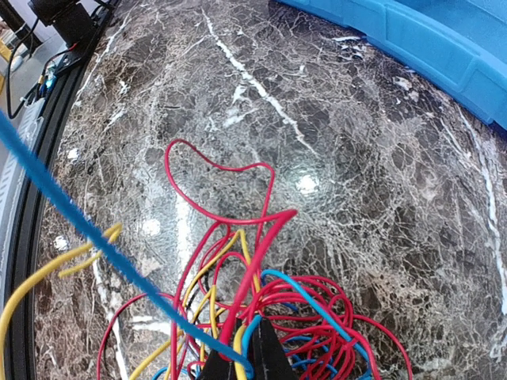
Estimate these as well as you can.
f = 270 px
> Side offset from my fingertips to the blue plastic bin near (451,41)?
Right 12.5 centimetres.
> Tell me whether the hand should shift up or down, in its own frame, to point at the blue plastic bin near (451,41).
Up.
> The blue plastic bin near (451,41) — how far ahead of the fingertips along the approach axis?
8.1 centimetres.
